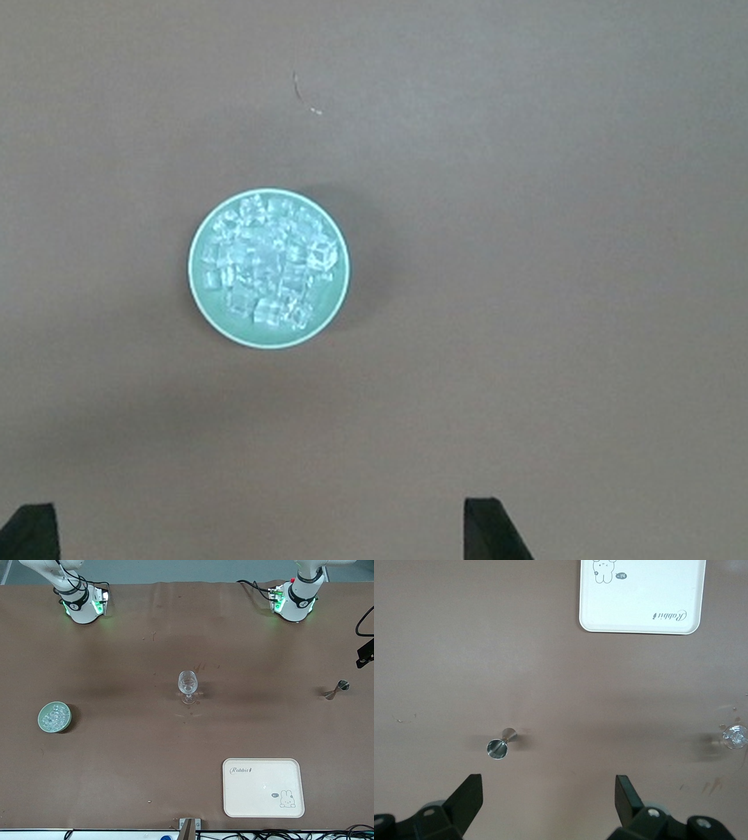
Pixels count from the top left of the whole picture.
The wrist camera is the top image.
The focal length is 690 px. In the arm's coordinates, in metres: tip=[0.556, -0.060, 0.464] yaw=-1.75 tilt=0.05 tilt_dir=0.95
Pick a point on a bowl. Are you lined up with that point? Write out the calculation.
Bowl: pixel (270, 269)
Going straight down, the gripper lands at: (311, 283)
Gap right in the picture ≈ -0.035 m
Gap up in the picture ≈ 0.013 m
Picture right, in the arm's axes = (cos(yaw), sin(yaw)) = (cos(-1.75), sin(-1.75)) = (-0.178, -0.984)
Picture up, in the arm's axes = (-sin(yaw), cos(yaw)) = (0.984, -0.178)
Move = gap right * picture right + gap up * picture up = -0.035 * (-0.178, -0.984) + 0.013 * (0.984, -0.178) = (0.019, 0.032) m
Goal = tip + move = (0.556, -0.060) + (0.019, 0.032) = (0.575, -0.028) m
Length of the move = sqrt(0.019^2 + 0.032^2) = 0.037 m
Lined up (within 0.02 m)? 0.037 >= 0.02, so no
